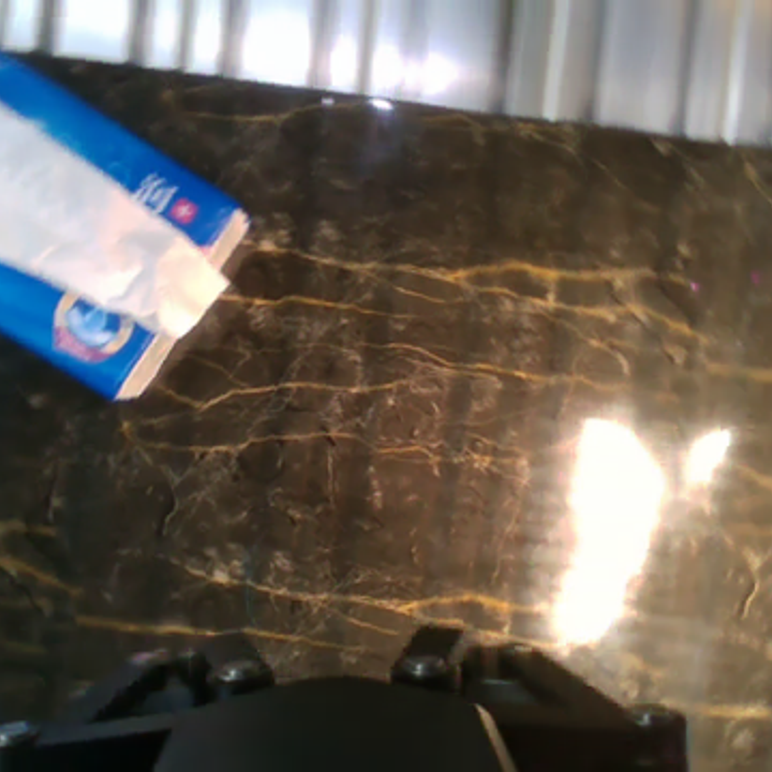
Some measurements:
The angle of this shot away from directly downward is 4 degrees.
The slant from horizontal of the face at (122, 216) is 10 degrees.
